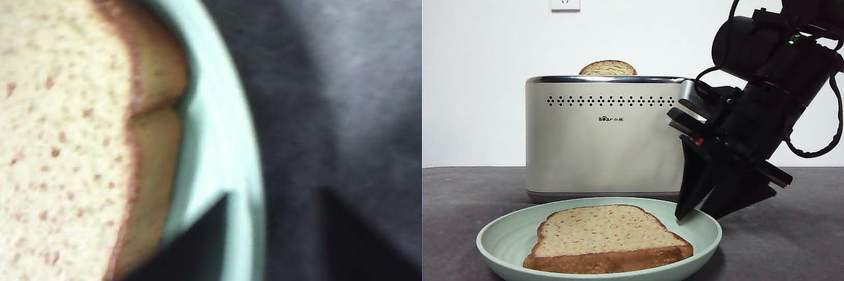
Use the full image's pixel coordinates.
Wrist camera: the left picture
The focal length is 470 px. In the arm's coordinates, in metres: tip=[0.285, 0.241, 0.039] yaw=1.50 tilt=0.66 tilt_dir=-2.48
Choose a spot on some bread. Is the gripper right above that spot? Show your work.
Bread: at (27, 154)
Going straight down, the gripper lands at: (277, 203)
Offset right in the picture: about -0.082 m
Offset up in the picture: about 0.011 m
Picture right, in the arm's axes = (cos(yaw), sin(yaw)) = (cos(1.50), sin(1.50)) = (0.071, 0.997)
Picture up, in the arm's axes = (-sin(yaw), cos(yaw)) = (-0.997, 0.071)
Move = offset right * picture right + offset up * picture up = -0.082 * (0.071, 0.997) + 0.011 * (-0.997, 0.071) = (-0.017, -0.081) m
New position = tip + move = (0.285, 0.241) + (-0.017, -0.081) = (0.268, 0.160) m
Length of the move = sqrt((-0.017)^2 + (-0.081)^2) = 0.083 m
Lined up (within 0.02 m)? 0.083 >= 0.02, so no
